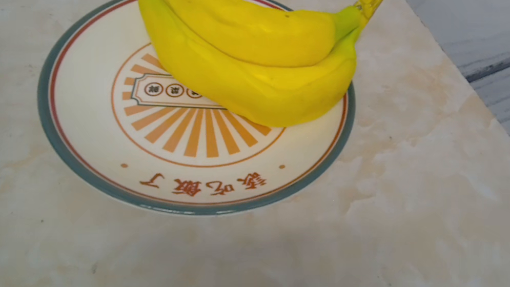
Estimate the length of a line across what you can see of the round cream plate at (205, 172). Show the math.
Actual span: about 17.8 cm
Edges: (46, 62), (315, 178)
Span in pixels = sqrt((315 - 46)^2 + (178 - 62)^2) = 293 px
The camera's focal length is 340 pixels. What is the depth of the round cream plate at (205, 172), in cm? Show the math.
Distance = focal length * actual span / span in pixels = 340 * 17.8 / 293 = 20.7 cm
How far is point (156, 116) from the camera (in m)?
0.217
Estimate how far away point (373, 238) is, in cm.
19.6
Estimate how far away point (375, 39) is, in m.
0.317
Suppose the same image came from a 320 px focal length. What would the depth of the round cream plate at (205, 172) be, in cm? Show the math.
Distance = focal length * actual span / span in pixels = 320 * 17.8 / 293 = 19.4 cm
